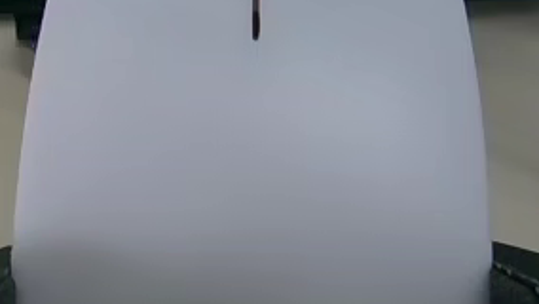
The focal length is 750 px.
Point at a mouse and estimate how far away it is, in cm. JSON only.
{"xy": [251, 219], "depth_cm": 8.2}
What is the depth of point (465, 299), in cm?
8.2
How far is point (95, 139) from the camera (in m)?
0.088
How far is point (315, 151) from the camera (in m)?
0.084
